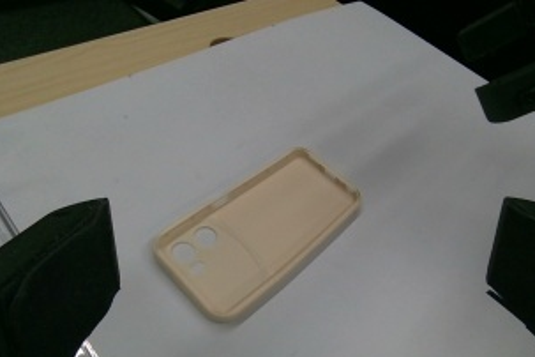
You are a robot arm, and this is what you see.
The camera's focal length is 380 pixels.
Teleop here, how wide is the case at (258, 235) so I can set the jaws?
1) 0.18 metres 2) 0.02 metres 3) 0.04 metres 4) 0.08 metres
4
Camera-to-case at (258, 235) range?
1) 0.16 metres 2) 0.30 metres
2
